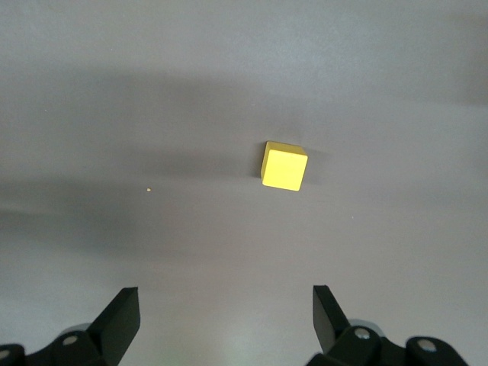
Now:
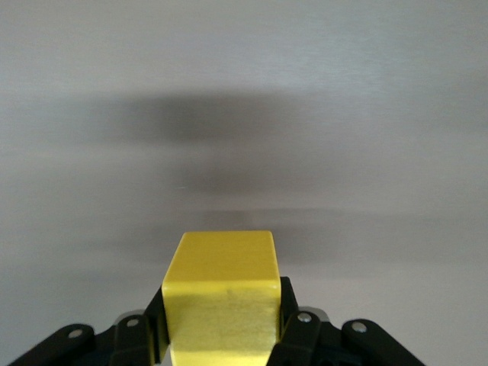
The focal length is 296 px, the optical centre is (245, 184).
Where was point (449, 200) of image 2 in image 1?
[386, 130]
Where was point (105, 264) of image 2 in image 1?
[206, 143]
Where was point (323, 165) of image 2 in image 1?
[330, 103]
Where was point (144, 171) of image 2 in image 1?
[240, 93]
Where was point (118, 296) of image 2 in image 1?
[209, 163]
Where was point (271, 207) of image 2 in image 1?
[301, 122]
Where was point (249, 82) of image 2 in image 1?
[302, 56]
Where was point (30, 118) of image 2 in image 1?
[186, 56]
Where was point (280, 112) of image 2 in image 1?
[314, 73]
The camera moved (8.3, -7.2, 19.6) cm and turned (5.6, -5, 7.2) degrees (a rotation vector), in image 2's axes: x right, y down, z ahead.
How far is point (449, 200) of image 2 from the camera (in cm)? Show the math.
Same point in image 1: (386, 130)
Lens distortion: small
Corrected for the turn = (386, 130) rotated by (-5.6, 5, -7.2) degrees = (410, 138)
Parallax in y = 138 - 200 = -62 px
Pixels from centre = 138 - 184 = -46 px
Depth = (focal length * move down - pixels from centre * move ahead) / parallax = (296 * (-7.2) - (-46) * 19.6) / (-62) = (-2131.2 - (-901.6)) / (-62) = -1229.6 / (-62) = 19.8 cm
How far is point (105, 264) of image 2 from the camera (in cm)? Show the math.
Same point in image 1: (206, 143)
Lens distortion: small
Corrected for the turn = (206, 143) rotated by (-5.6, 5, -7.2) degrees = (229, 176)
Parallax in x = 229 - 105 = 124 px
Pixels from centre = 229 - 245 = -16 px
Depth = (focal length * move right - pixels from centre * move ahead) / parallax = (296 * 8.3 - (-16) * 19.6) / 124 = (2456.8 - (-313.6)) / 124 = 2770.4 / 124 = 22.3 cm
